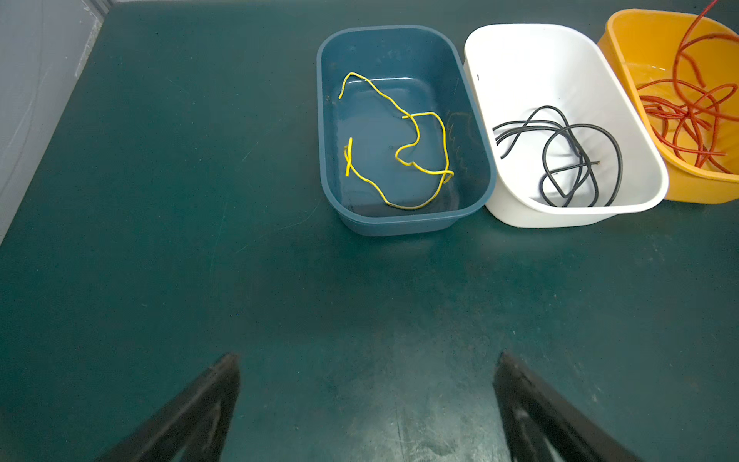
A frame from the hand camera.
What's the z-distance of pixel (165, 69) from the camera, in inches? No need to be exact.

15

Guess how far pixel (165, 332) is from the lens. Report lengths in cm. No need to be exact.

25

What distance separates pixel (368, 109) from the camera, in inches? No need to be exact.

14

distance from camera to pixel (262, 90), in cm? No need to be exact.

37

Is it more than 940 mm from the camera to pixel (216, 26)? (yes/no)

No

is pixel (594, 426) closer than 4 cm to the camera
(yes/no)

No

